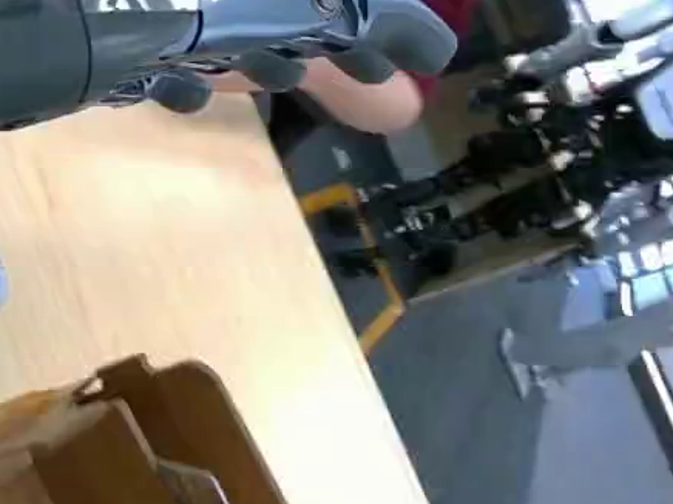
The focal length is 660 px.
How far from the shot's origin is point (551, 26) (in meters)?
0.87

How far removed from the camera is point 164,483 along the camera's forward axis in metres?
0.20

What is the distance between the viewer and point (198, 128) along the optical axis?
0.51 m

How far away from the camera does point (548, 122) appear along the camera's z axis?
6.118 ft

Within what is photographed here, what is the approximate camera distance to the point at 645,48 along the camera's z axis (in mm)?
1761

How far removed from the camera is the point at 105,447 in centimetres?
20.9

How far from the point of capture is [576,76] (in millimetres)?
1823

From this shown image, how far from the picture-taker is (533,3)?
0.89 metres

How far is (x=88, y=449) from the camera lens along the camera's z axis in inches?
8.37
